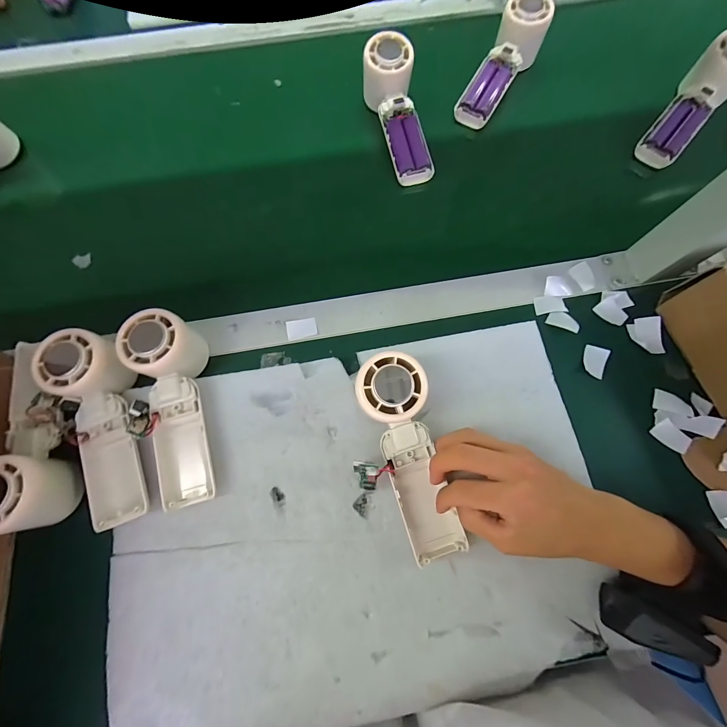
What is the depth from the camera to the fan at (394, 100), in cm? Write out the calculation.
Opposite edges: (381, 30), (409, 187)
True size parallel to the image plane ≈ 18.8 cm
Size in the image = √((409 − 381)² + (187 − 30)²) = 159 px
Focal length ≈ 330 px
Distance from the camera = focal length × true size / size in the image = 330 × 18.8 / 159 = 39.0 cm
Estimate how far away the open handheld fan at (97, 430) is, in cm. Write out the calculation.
Opposite edges: (64, 329), (140, 517)
True size parallel to the image plane ≈ 17.0 cm
Size in the image = √((140 − 64)² + (517 − 329)²) = 203 px
Distance from the camera = focal length × true size / size in the image = 330 × 17.0 / 203 = 27.6 cm
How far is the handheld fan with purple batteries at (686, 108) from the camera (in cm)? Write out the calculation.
Opposite edges: (726, 39), (634, 158)
True size parallel to the image plane ≈ 17.5 cm
Size in the image = √((726 − 634)² + (158 − 39)²) = 150 px
Distance from the camera = focal length × true size / size in the image = 330 × 17.5 / 150 = 38.5 cm
